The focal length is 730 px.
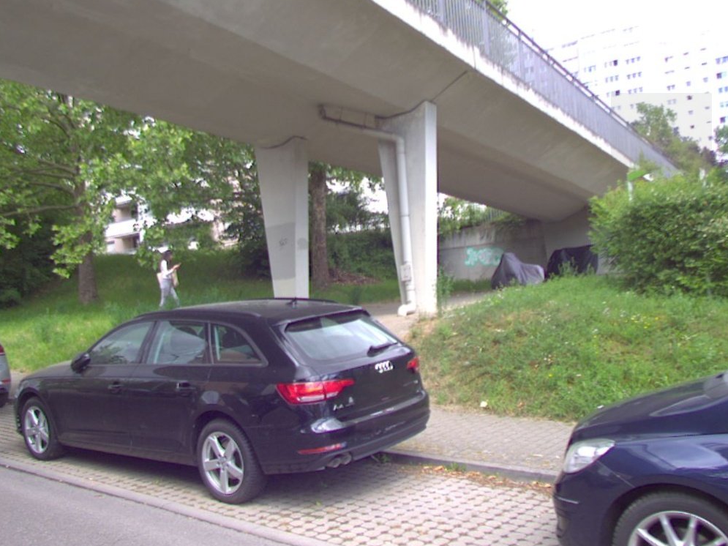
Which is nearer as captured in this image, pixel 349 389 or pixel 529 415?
pixel 349 389

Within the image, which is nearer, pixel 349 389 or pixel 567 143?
pixel 349 389

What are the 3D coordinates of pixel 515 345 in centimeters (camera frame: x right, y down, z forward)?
(187, 87, 912)

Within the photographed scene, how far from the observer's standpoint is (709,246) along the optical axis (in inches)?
364

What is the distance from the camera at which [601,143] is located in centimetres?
2056

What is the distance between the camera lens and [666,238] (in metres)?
9.71

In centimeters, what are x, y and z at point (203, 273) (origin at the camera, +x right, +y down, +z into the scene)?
(-713, 2, 3224)

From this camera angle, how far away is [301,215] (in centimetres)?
1511

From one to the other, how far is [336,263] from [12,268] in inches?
521

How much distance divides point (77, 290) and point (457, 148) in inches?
757

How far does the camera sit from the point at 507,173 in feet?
73.6

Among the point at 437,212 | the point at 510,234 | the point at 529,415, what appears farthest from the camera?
the point at 510,234

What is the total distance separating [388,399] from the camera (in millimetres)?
5443

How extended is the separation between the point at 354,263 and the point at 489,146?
16617mm

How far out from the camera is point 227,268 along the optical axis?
3336 centimetres

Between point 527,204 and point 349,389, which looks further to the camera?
point 527,204

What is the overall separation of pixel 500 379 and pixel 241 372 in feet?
13.8

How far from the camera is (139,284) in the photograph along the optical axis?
29988 mm

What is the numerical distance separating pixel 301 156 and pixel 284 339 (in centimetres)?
1018

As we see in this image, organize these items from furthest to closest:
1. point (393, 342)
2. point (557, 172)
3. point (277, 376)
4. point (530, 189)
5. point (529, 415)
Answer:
point (530, 189) → point (557, 172) → point (529, 415) → point (393, 342) → point (277, 376)

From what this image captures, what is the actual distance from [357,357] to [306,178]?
10.2m

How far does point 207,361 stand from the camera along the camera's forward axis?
18.6 feet

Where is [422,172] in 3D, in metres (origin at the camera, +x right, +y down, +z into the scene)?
(1.06, -1.77, 13.41)
